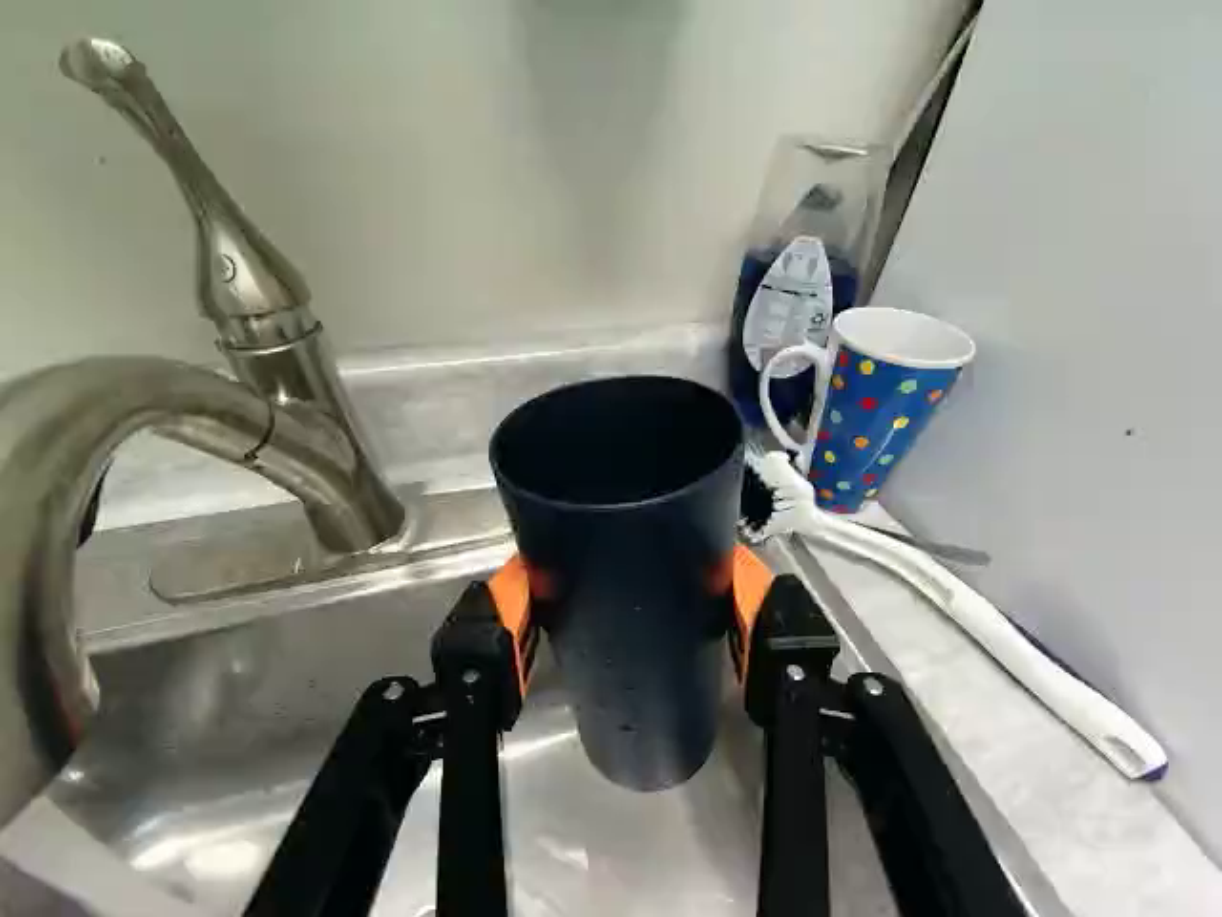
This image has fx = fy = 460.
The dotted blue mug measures 10 cm across.
